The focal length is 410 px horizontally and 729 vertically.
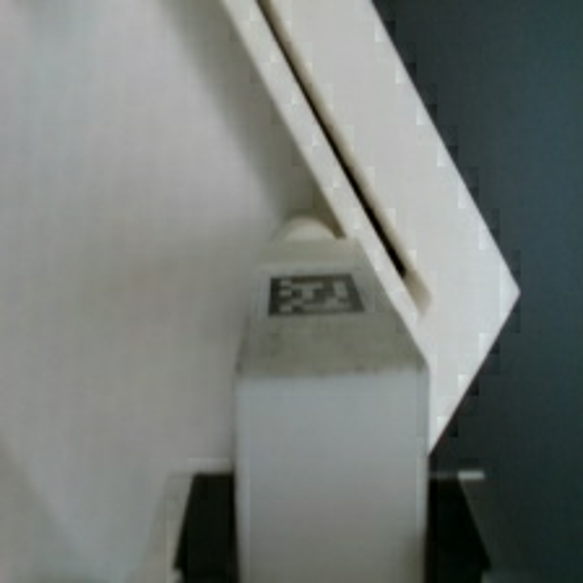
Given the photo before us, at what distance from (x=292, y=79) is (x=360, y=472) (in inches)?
2.94

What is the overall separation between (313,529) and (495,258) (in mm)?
88

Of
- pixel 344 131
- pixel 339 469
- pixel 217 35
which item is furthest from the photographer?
pixel 217 35

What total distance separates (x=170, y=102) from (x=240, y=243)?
0.119ft

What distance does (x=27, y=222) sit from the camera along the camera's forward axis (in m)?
0.146

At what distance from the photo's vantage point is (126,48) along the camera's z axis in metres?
0.140

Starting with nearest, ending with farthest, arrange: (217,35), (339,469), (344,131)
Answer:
(339,469), (344,131), (217,35)

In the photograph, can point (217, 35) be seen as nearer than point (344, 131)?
No

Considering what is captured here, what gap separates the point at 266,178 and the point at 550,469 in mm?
128

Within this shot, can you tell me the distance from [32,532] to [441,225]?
161 millimetres

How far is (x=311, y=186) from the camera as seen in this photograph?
0.480 feet

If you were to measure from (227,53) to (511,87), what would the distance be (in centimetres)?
10.1

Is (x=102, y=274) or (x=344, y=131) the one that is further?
(x=102, y=274)

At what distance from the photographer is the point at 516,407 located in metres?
0.160

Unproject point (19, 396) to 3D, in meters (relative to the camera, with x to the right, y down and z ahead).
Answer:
(-0.102, 0.023, 0.152)

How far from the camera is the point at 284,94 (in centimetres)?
11.9

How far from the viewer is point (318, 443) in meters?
0.064

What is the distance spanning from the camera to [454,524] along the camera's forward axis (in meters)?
0.076

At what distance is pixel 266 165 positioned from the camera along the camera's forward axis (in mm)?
145

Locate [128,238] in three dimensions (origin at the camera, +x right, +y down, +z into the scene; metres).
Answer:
(-0.060, -0.010, 0.147)

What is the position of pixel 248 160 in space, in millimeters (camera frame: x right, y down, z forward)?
(-17, -25, 145)

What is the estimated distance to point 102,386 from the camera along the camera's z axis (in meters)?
0.152
